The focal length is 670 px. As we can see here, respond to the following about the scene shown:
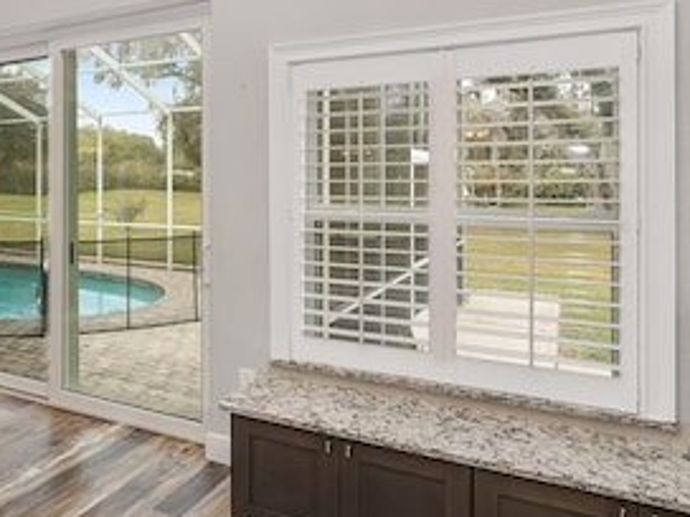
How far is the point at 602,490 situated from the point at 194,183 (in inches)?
86.1

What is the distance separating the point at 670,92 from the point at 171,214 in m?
2.31

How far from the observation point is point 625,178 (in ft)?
8.67

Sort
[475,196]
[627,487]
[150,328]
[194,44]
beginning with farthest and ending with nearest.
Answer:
1. [150,328]
2. [194,44]
3. [475,196]
4. [627,487]

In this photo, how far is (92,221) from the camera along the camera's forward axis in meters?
3.78

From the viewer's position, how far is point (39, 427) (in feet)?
11.5

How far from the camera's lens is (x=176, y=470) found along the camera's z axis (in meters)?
3.19

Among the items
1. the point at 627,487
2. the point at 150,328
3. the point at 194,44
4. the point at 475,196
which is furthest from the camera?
the point at 150,328

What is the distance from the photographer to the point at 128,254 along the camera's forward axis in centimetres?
390

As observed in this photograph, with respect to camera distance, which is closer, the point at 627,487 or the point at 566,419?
the point at 627,487

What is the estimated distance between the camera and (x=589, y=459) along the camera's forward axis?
8.28ft

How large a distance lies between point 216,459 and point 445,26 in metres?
2.21

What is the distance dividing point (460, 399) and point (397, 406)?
10.0 inches

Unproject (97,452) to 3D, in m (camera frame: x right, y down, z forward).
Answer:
(-1.24, 0.96, 3.27)

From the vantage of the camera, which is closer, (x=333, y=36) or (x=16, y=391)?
(x=333, y=36)

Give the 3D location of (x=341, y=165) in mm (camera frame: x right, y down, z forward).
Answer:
(-43, -407, 2958)

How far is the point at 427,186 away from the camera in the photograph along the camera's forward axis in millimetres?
2852

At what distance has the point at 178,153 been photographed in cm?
352

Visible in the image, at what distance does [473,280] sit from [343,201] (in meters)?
0.60

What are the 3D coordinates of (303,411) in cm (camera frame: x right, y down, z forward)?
(-20, 58, 273)

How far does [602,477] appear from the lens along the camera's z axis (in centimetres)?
241

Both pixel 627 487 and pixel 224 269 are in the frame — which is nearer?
pixel 627 487

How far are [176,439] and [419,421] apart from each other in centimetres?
144
